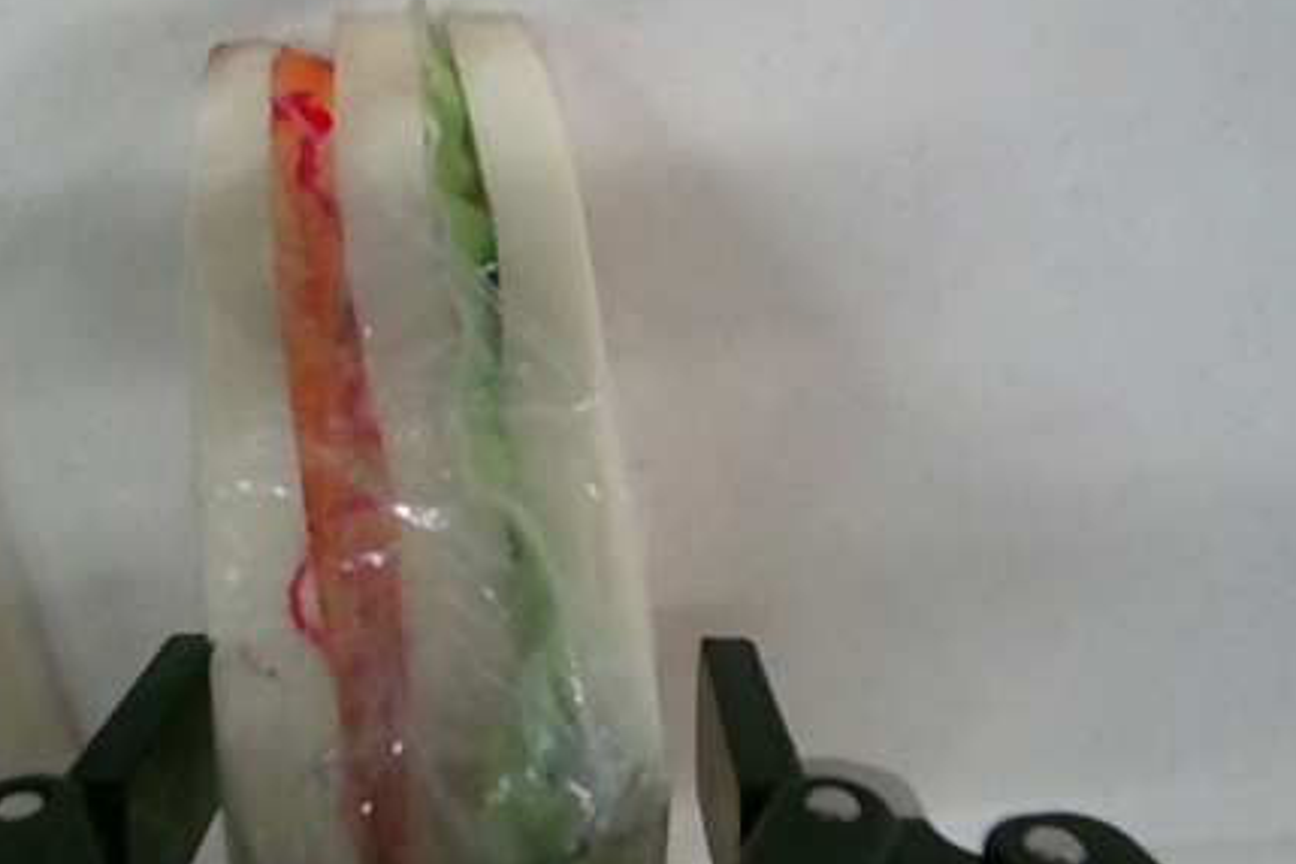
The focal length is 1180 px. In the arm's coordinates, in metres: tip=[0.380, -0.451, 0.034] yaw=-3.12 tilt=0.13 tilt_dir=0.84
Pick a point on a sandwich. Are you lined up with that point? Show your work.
Sandwich: at (412, 533)
Where the gripper would land: (468, 680)
Error right in the picture: about -0.001 m
Error up in the picture: about 0.037 m
Picture right, in the arm's axes = (cos(yaw), sin(yaw)) = (cos(-3.12), sin(-3.12)) = (-1.000, -0.022)
Picture up, in the arm's axes = (-sin(yaw), cos(yaw)) = (0.022, -1.000)
Move = error right * picture right + error up * picture up = -0.001 * (-1.000, -0.022) + 0.037 * (0.022, -1.000) = (0.002, -0.037) m
New position = tip + move = (0.380, -0.451) + (0.002, -0.037) = (0.382, -0.488) m
Length of the move = sqrt(0.002^2 + (-0.037)^2) = 0.037 m
Lined up (within 0.02 m)? 0.037 >= 0.02, so no
